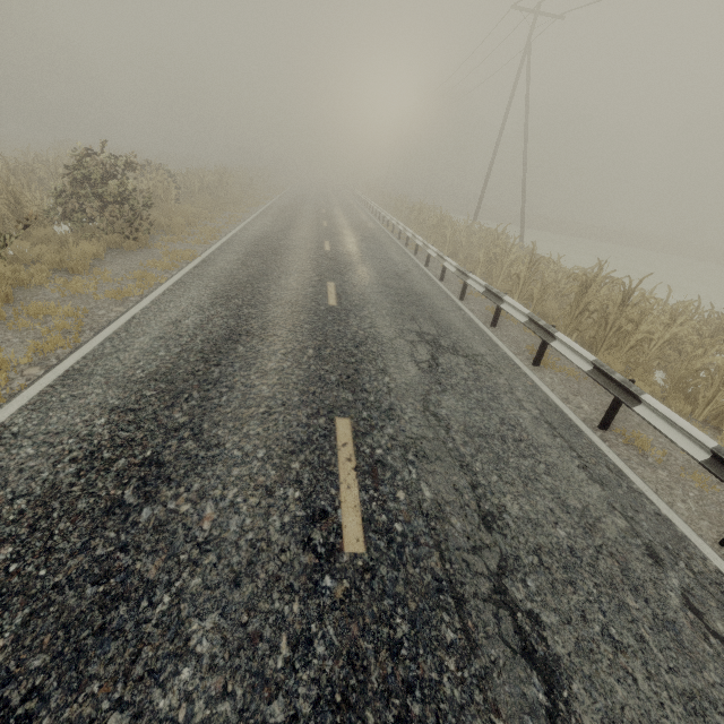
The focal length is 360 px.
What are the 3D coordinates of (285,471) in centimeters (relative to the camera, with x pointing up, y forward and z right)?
(-108, 357, -75)

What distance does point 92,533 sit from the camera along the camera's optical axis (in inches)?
109

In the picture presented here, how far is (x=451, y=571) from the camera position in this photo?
291 centimetres

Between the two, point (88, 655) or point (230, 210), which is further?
point (230, 210)

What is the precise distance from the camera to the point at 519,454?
175 inches

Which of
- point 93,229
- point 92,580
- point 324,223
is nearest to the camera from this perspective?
point 92,580

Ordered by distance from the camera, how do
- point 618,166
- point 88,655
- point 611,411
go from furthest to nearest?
1. point 618,166
2. point 611,411
3. point 88,655

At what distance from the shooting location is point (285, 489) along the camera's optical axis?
3.38m

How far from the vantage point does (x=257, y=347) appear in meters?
5.77

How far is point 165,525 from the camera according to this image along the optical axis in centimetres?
290

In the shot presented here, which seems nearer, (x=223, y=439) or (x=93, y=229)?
(x=223, y=439)

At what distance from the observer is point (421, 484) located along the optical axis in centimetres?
369

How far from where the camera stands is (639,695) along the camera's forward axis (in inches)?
93.4

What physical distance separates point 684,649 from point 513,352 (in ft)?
18.8

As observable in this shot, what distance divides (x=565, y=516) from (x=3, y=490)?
5.11 m

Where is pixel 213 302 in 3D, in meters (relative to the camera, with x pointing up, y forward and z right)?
(1.19, 7.27, -2.99)

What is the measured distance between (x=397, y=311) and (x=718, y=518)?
6.11 meters

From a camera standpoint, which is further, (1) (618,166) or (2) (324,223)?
(1) (618,166)

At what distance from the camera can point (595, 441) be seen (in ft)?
16.6

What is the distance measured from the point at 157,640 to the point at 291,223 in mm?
17539
